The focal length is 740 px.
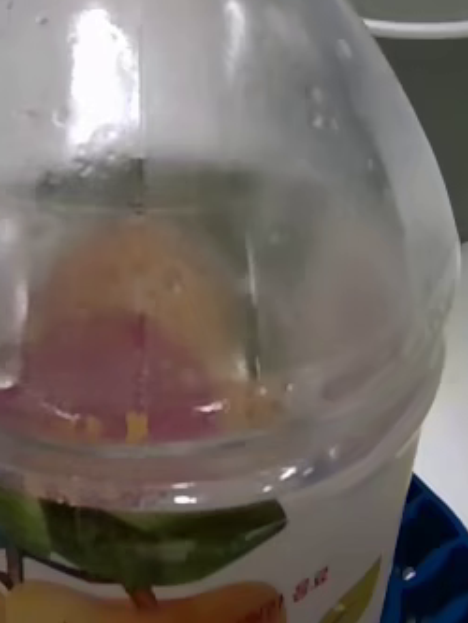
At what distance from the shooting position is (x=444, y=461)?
43.1cm

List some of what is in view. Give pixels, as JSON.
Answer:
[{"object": "plastic bottle", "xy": [145, 369]}]

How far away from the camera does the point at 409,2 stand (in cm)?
48.4

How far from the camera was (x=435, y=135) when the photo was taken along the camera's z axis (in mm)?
337

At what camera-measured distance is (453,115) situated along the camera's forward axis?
1.052 feet

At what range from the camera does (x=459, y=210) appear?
421 mm
